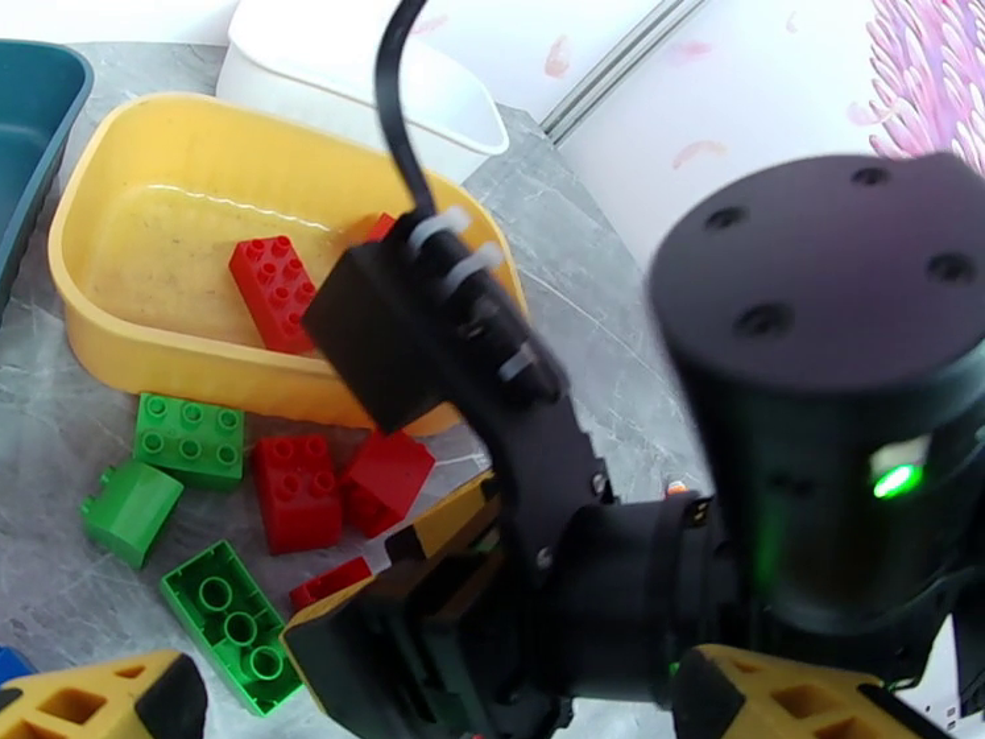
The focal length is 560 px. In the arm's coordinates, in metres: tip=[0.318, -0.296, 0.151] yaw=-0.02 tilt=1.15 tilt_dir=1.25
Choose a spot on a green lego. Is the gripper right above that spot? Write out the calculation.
Green lego: pixel (220, 606)
Going straight down, the gripper lands at: (261, 699)
Gap right in the image: about -0.019 m
Gap up in the image: about 0.034 m
Image right, in the arm's axes = (cos(yaw), sin(yaw)) = (cos(-0.02), sin(-0.02)) = (1.000, -0.020)
Image up, in the arm's axes = (-sin(yaw), cos(yaw)) = (0.020, 1.000)
Move = gap right * image right + gap up * image up = -0.019 * (1.000, -0.020) + 0.034 * (0.020, 1.000) = (-0.018, 0.034) m
Target = tip + move = (0.318, -0.296) + (-0.018, 0.034) = (0.300, -0.262) m
Length of the move = sqrt((-0.018)^2 + 0.034^2) = 0.038 m
Lined up (within 0.02 m)? 0.038 >= 0.02, so no
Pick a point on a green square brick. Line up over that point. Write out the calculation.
Green square brick: pixel (187, 438)
Going straight down, the gripper lands at: (261, 699)
Gap right in the image: about -0.045 m
Gap up in the image: about 0.096 m
Image right, in the arm's axes = (cos(yaw), sin(yaw)) = (cos(-0.02), sin(-0.02)) = (1.000, -0.020)
Image up, in the arm's axes = (-sin(yaw), cos(yaw)) = (0.020, 1.000)
Move = gap right * image right + gap up * image up = -0.045 * (1.000, -0.020) + 0.096 * (0.020, 1.000) = (-0.043, 0.097) m
Target = tip + move = (0.318, -0.296) + (-0.043, 0.097) = (0.275, -0.199) m
Length of the move = sqrt((-0.043)^2 + 0.097^2) = 0.106 m
Lined up to begin with (within 0.02 m)? 0.106 >= 0.02, so no
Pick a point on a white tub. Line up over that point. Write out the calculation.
White tub: pixel (276, 73)
Going straight down, the gripper lands at: (261, 699)
Gap right in the image: about -0.077 m (as if seen from straight overhead; perspective puts the point's pixel right of the landing spot)
Gap up in the image: about 0.333 m
Image right, in the arm's axes = (cos(yaw), sin(yaw)) = (cos(-0.02), sin(-0.02)) = (1.000, -0.020)
Image up, in the arm's axes = (-sin(yaw), cos(yaw)) = (0.020, 1.000)
Move = gap right * image right + gap up * image up = -0.077 * (1.000, -0.020) + 0.333 * (0.020, 1.000) = (-0.070, 0.335) m
Target = tip + move = (0.318, -0.296) + (-0.070, 0.335) = (0.248, 0.039) m
Length of the move = sqrt((-0.070)^2 + 0.335^2) = 0.342 m
Lined up to begin with (within 0.02 m)? 0.342 >= 0.02, so no
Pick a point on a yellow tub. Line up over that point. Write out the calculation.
Yellow tub: pixel (181, 177)
Going straight down, the gripper lands at: (261, 699)
Gap right in the image: about -0.099 m
Gap up in the image: about 0.255 m
Image right, in the arm's axes = (cos(yaw), sin(yaw)) = (cos(-0.02), sin(-0.02)) = (1.000, -0.020)
Image up, in the arm's axes = (-sin(yaw), cos(yaw)) = (0.020, 1.000)
Move = gap right * image right + gap up * image up = -0.099 * (1.000, -0.020) + 0.255 * (0.020, 1.000) = (-0.094, 0.257) m
Target = tip + move = (0.318, -0.296) + (-0.094, 0.257) = (0.224, -0.039) m
Length of the move = sqrt((-0.094)^2 + 0.257^2) = 0.274 m
Lined up to begin with (within 0.02 m)? 0.274 >= 0.02, so no
